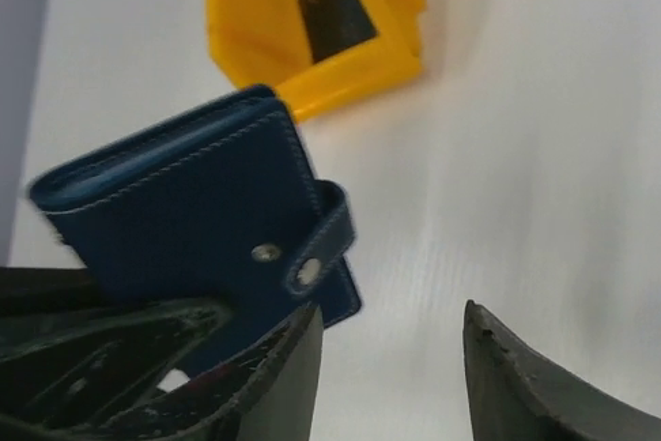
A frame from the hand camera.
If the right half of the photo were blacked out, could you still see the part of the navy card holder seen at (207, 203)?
yes
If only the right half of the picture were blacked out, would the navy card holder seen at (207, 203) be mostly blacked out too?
no
